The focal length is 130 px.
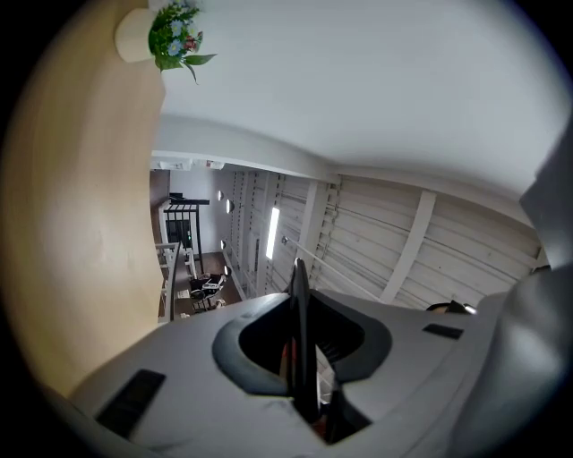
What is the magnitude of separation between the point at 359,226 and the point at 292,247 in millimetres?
1786

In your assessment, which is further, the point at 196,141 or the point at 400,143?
the point at 196,141

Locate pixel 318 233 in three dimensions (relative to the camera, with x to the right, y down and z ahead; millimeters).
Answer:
(433, 176, 2553)

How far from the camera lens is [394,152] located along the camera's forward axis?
0.801 m

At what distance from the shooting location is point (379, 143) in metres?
0.757

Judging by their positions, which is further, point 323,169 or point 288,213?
point 288,213

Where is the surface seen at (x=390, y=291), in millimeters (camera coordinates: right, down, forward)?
(1137, 799, 1323)

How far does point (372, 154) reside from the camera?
100.5cm

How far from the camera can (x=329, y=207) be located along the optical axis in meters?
2.381

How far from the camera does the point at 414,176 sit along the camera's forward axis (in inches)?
40.33

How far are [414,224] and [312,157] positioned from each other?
4.633 feet

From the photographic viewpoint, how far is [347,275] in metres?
2.148

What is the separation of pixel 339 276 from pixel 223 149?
2.507 meters

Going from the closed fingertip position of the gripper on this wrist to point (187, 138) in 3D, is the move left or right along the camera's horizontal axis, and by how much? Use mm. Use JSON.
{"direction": "left", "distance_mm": 872}

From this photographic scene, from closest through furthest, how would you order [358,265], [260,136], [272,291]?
[260,136], [358,265], [272,291]

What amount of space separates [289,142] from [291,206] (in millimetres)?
2096

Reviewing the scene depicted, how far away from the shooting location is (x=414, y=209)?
1.342 m

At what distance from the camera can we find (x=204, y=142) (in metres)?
0.889

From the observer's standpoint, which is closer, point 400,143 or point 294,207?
point 400,143

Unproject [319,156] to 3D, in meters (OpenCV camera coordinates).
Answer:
(0.281, -0.829, 1.508)

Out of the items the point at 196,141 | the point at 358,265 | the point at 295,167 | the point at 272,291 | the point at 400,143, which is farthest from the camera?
the point at 272,291

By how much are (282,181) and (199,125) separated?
2777 mm

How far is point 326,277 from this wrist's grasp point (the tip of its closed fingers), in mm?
2686

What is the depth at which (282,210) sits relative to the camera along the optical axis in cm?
358.1

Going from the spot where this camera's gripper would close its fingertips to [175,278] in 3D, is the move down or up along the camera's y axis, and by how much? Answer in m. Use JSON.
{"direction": "down", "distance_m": 0.395}

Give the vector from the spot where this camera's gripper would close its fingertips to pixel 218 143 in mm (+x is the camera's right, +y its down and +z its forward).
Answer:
(-671, -748, 844)

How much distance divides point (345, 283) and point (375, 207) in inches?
54.27
